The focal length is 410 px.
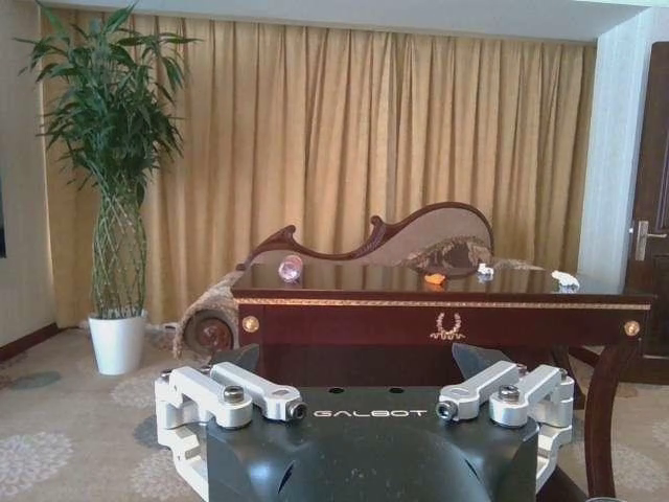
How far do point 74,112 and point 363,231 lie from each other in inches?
78.63

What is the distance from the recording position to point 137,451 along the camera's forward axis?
1713 millimetres

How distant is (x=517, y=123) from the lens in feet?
10.830

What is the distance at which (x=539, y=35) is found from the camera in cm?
294.7

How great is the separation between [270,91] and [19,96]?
1.655 meters

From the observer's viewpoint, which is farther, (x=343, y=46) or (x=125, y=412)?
(x=343, y=46)

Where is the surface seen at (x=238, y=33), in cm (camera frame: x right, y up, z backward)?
(-72.2, 163.4, -299.7)

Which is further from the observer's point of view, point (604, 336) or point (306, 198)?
point (306, 198)

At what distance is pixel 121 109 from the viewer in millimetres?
2282

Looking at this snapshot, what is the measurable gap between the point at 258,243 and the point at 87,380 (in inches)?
56.69

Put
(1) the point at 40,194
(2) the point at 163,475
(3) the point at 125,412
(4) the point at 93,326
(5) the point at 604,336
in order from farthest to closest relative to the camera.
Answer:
(1) the point at 40,194 > (4) the point at 93,326 > (3) the point at 125,412 > (2) the point at 163,475 > (5) the point at 604,336

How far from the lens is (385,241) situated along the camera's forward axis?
273.9 centimetres

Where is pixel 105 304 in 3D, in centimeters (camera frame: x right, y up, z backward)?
(-139.5, -28.9, -245.6)

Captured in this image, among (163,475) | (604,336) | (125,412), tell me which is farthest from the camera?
(125,412)

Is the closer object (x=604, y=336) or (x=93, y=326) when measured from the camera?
(x=604, y=336)

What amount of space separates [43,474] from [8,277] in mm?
1627

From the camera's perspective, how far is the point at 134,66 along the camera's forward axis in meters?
2.409

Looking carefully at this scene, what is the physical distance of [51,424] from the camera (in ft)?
6.231

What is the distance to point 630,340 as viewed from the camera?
3.878 ft

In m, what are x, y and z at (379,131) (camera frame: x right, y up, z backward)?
(0.327, 0.959, -3.144)

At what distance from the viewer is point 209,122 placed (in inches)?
120.00

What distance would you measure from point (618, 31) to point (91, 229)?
3903mm

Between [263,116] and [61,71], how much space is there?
1.299 metres
